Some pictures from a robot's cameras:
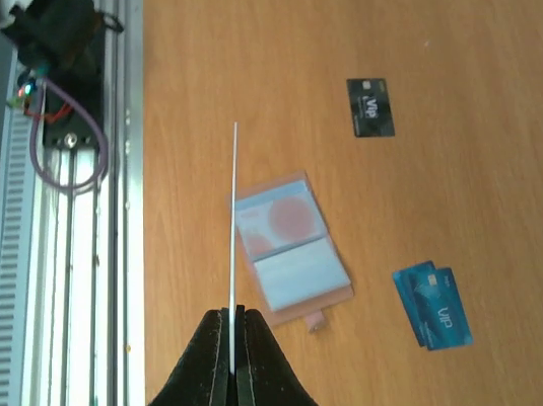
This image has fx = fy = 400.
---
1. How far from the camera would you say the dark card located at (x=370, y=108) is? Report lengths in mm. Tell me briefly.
About 518 mm from the camera.
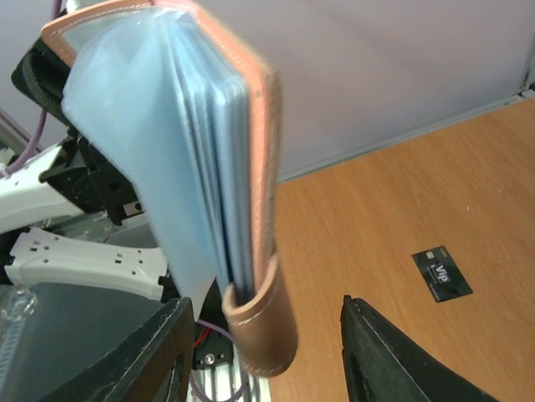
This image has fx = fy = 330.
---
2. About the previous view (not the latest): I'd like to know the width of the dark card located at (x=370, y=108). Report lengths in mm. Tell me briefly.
About 53 mm across.
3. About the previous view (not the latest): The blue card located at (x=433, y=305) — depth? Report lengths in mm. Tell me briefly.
It's roughly 451 mm from the lens.
